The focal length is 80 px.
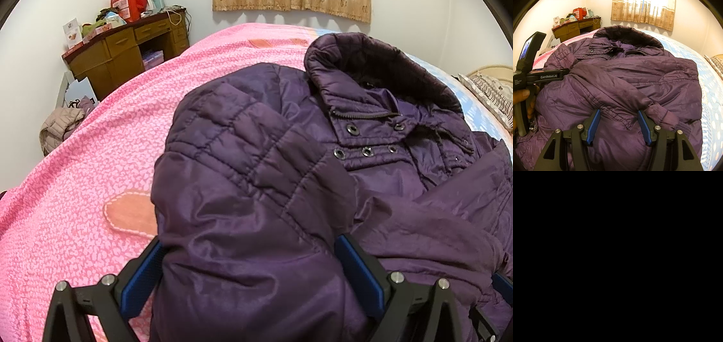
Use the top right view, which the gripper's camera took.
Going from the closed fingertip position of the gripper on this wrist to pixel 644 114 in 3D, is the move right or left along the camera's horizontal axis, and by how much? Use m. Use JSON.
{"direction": "right", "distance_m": 0.031}

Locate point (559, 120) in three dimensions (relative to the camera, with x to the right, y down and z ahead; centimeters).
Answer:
(-8.4, 4.3, 8.8)

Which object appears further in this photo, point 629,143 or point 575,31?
point 575,31

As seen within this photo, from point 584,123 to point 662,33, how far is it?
2.090m

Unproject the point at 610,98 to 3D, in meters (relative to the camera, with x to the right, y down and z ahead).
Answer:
(-0.012, 0.011, 0.113)

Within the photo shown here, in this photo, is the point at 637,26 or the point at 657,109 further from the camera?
the point at 637,26

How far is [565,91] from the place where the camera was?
11.5 cm

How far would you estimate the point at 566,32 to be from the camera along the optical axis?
3.049ft

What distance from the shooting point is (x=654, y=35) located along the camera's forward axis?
24.59 inches

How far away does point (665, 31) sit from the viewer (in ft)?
4.076

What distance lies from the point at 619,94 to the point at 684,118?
0.107 meters

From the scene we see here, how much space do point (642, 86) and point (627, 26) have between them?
0.833ft

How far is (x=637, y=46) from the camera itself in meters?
0.261

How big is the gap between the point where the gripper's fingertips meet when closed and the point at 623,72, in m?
0.070

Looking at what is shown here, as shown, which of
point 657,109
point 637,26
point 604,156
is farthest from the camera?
point 637,26

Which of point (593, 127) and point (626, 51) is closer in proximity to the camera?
point (593, 127)

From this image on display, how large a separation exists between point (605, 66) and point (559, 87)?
96mm

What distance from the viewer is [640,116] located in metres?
0.095

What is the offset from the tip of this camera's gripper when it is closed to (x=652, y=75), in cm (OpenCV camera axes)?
(6.6, -6.7, 1.8)

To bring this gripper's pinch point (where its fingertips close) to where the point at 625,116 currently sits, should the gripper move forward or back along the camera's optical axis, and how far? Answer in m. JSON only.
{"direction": "back", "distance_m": 0.024}

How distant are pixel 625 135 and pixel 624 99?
47 mm

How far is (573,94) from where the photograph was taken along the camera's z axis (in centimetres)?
11.4

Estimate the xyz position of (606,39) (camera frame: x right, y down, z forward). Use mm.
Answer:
(-44, -189, 251)

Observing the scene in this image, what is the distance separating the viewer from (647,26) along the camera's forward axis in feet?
4.328

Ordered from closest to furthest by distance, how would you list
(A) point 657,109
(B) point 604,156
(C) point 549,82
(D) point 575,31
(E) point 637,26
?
(B) point 604,156
(A) point 657,109
(C) point 549,82
(D) point 575,31
(E) point 637,26

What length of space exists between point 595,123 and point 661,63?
6.33 inches

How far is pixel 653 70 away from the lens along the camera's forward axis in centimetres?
14.6
